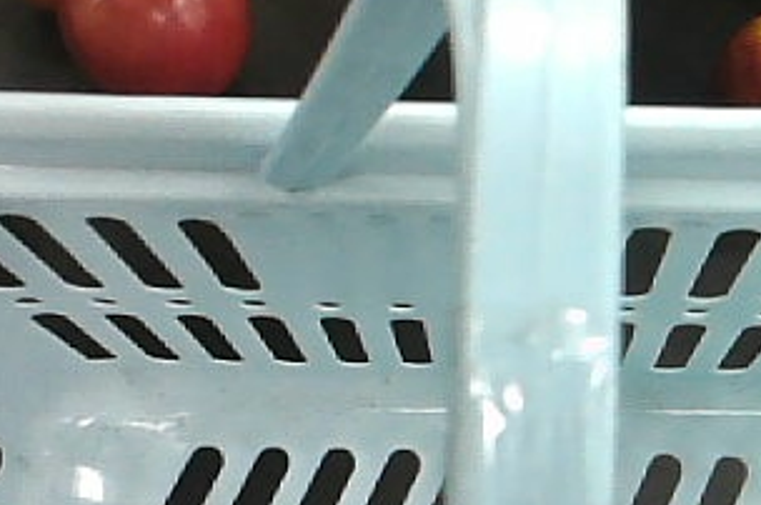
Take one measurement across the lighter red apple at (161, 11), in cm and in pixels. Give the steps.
True size ≈ 9.0 cm
Edge pixels: (58, 11), (249, 11)
Size in the image = 249 - 58 = 191 px
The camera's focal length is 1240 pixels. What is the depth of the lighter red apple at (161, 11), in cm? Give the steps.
Distance = focal length * true size / size in the image = 1240 * 9.0 / 191 = 58.4 cm
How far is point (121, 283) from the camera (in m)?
0.277
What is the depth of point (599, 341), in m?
0.093
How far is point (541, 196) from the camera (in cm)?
9.6
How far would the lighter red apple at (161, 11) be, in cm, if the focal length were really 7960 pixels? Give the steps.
Distance = focal length * true size / size in the image = 7960 * 9.0 / 191 = 375.1 cm
